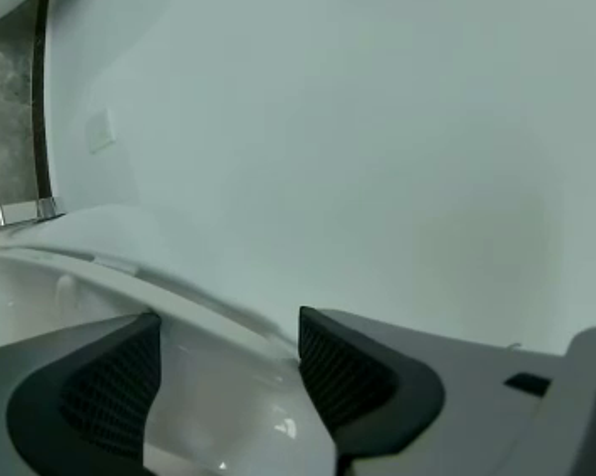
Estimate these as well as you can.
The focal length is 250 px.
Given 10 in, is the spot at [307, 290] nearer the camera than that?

No.

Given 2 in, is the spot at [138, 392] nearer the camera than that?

No.

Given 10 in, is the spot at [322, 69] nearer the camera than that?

No.

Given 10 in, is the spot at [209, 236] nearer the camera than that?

No.

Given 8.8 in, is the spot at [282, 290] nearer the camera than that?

No.

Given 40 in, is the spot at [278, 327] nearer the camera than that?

Yes.

